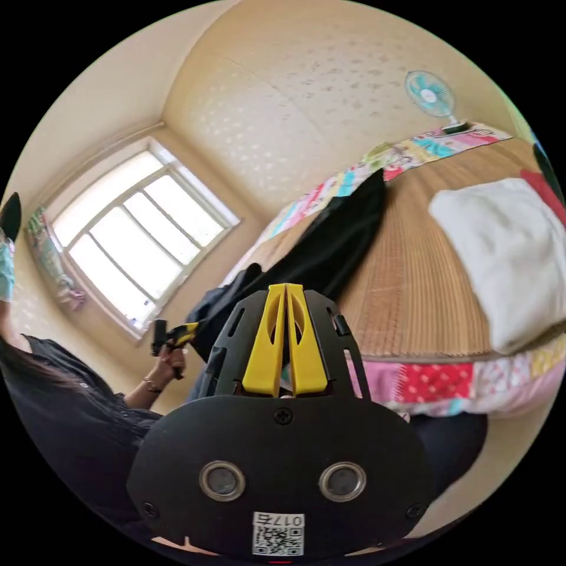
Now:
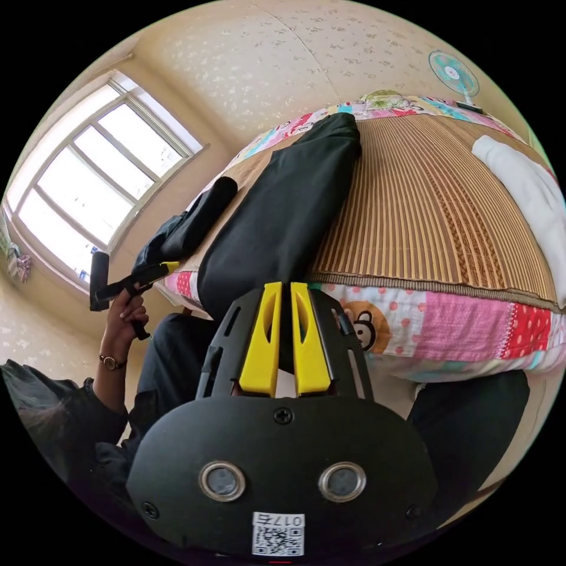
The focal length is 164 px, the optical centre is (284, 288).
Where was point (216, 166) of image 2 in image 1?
[251, 238]
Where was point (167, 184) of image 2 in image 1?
[210, 253]
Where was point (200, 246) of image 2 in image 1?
hidden
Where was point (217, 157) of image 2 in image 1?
[251, 229]
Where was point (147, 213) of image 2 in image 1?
[193, 278]
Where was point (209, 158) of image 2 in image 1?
[245, 231]
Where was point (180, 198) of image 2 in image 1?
[221, 267]
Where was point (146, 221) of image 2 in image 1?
[193, 285]
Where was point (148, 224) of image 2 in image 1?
[195, 287]
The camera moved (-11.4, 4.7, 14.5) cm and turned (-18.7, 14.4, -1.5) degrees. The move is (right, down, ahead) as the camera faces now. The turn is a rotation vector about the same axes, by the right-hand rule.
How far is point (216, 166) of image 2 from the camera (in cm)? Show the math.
Match in image 1: (251, 238)
Lens distortion: too large to triangulate
Depth by eye ≈ 132.4 cm
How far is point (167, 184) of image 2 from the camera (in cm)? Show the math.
Match in image 1: (210, 253)
Lens distortion: too large to triangulate
Depth by eye ≈ 106.6 cm
